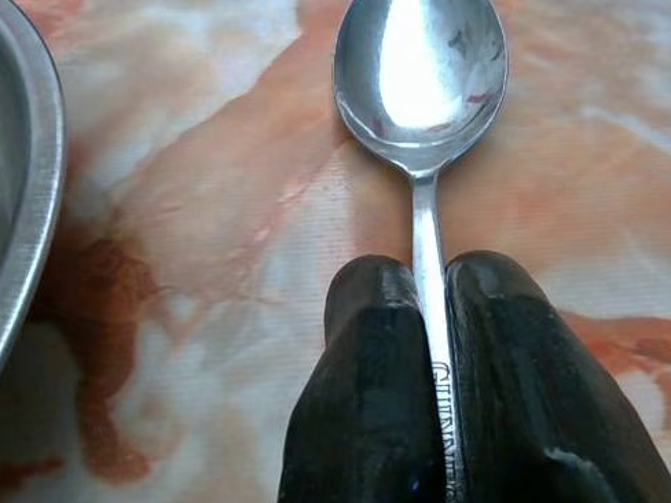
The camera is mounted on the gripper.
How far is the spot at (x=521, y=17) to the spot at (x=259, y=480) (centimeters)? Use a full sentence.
Taking depth into account, the spot at (x=521, y=17) and the spot at (x=259, y=480) are 14.8 cm apart.
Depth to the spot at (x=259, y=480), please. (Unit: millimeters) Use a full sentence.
The spot at (x=259, y=480) appears at a camera distance of 90 mm.
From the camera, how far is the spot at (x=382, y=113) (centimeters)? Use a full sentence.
In camera coordinates, the spot at (x=382, y=113) has a depth of 13.9 cm.
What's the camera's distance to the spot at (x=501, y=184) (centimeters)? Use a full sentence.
The estimated depth of the spot at (x=501, y=184) from the camera is 12.5 cm.
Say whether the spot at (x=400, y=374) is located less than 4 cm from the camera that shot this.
no
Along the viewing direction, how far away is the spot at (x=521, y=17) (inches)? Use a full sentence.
Along the camera's viewing axis, the spot at (x=521, y=17) is 6.6 in out.
